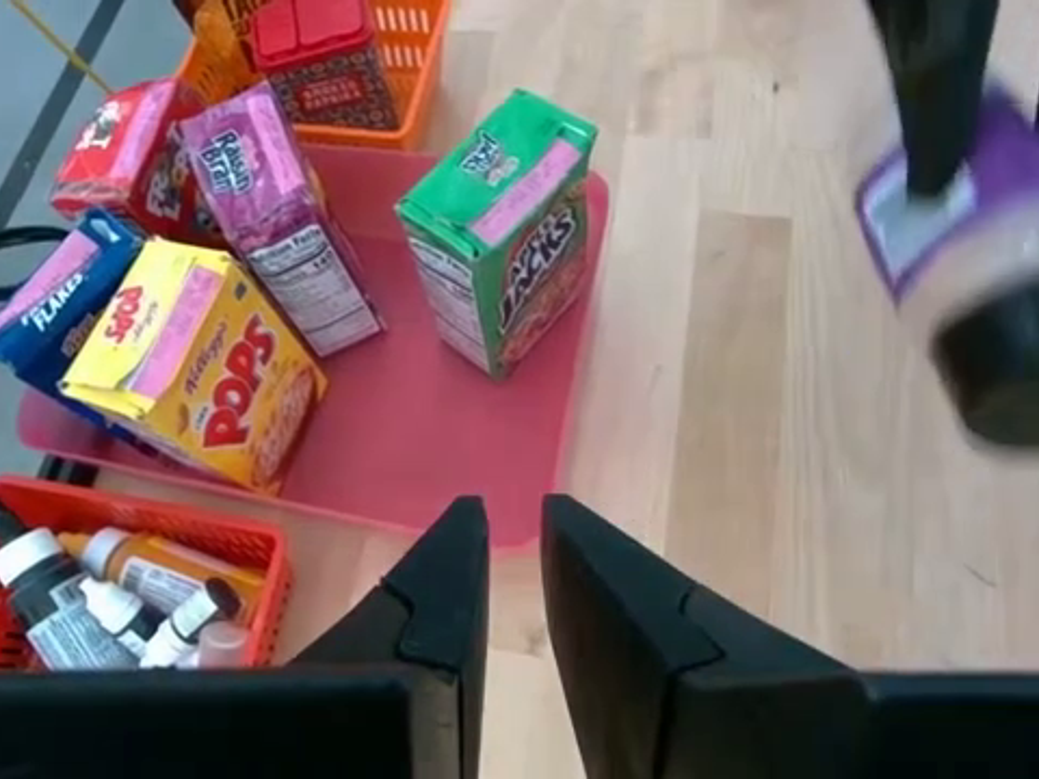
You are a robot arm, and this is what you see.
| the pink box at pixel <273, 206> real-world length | 13 cm |
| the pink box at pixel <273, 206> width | 4 cm |
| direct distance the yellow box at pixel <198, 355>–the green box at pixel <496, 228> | 12 cm |
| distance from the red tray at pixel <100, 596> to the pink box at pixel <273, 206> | 18 cm |
